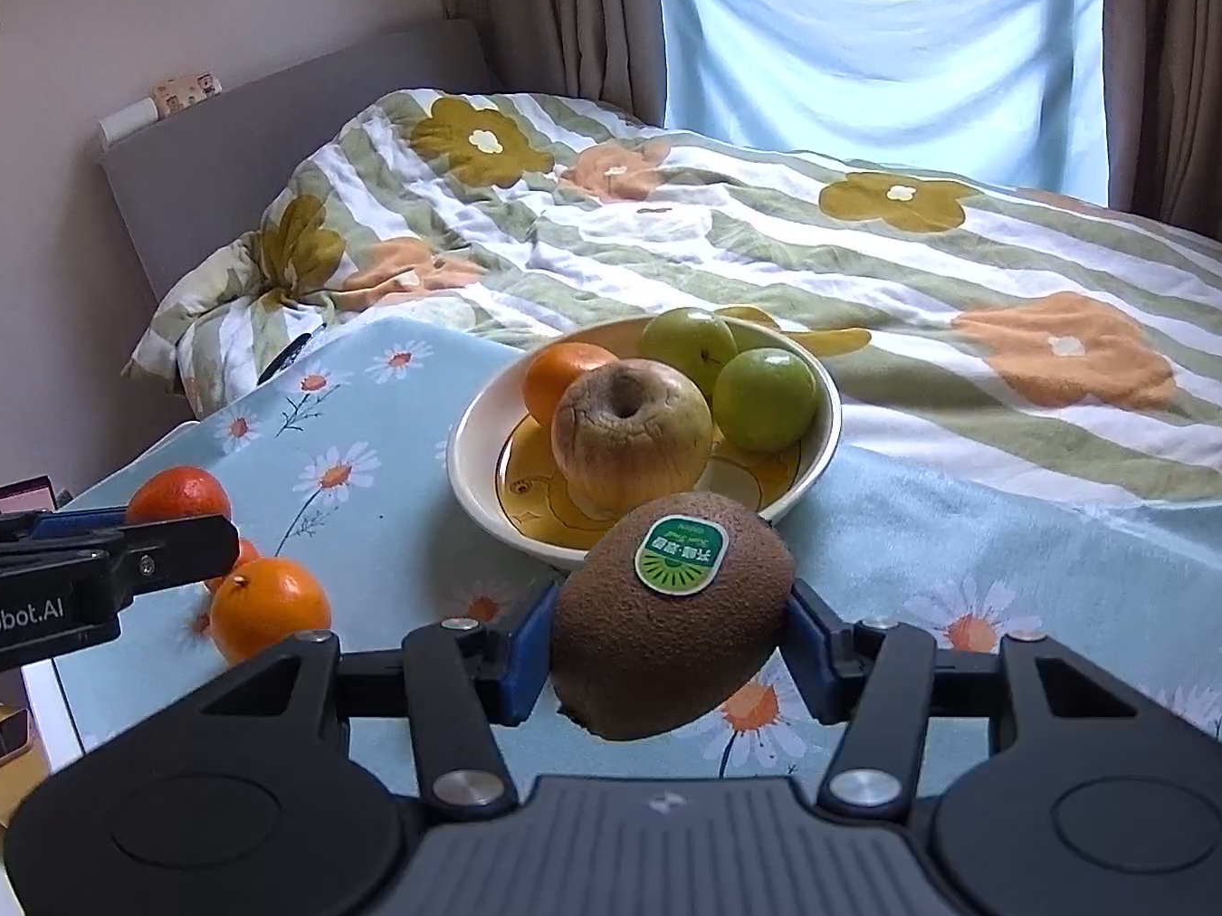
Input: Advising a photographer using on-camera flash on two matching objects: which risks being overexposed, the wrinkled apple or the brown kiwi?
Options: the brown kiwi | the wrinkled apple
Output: the brown kiwi
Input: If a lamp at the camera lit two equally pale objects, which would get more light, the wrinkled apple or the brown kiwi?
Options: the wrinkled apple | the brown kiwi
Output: the brown kiwi
